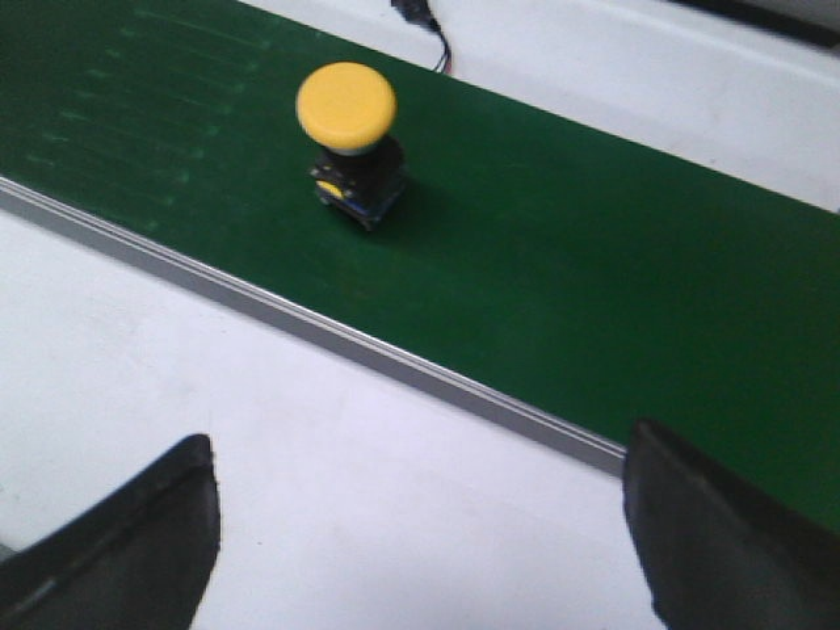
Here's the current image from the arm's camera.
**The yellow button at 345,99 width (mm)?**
36 mm

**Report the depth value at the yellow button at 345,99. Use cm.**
24.0 cm

